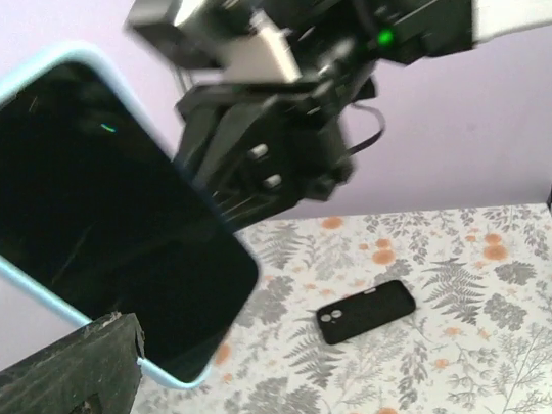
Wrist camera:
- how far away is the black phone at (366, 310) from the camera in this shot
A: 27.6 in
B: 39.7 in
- A
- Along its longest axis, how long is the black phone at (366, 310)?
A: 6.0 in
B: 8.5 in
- A
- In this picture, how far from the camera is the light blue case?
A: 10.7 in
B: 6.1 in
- B
